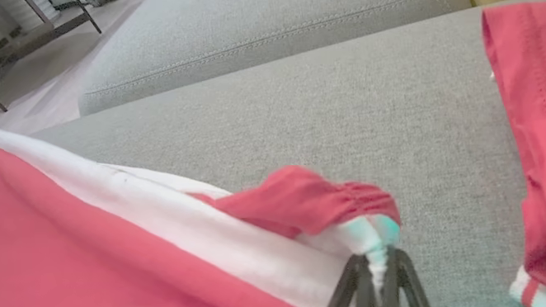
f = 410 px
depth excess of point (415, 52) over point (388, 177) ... 9.2cm
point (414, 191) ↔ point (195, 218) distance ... 8.6cm
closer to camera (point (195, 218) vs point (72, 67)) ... point (195, 218)
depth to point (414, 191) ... 16.4cm
